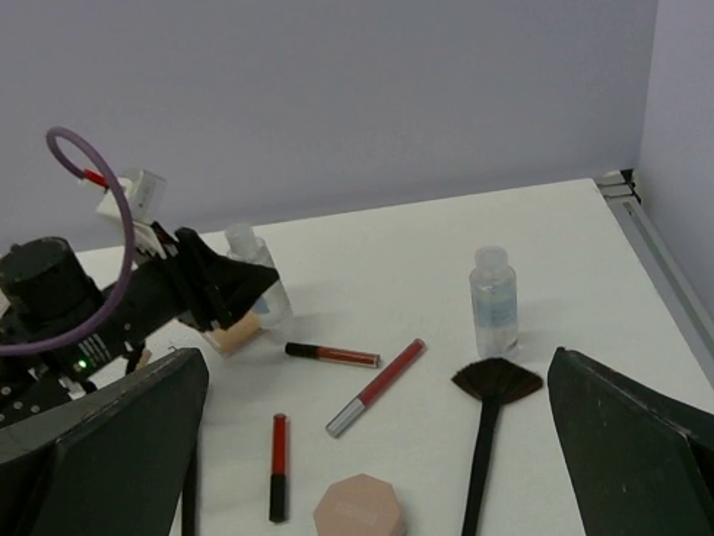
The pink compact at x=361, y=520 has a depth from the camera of 413 millimeters.
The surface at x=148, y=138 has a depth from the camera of 788 millimeters.
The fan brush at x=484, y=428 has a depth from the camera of 475 millimeters.
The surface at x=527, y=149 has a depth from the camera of 774 millimeters.
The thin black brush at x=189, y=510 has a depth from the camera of 471 millimeters.
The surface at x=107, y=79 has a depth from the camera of 737 millimeters.
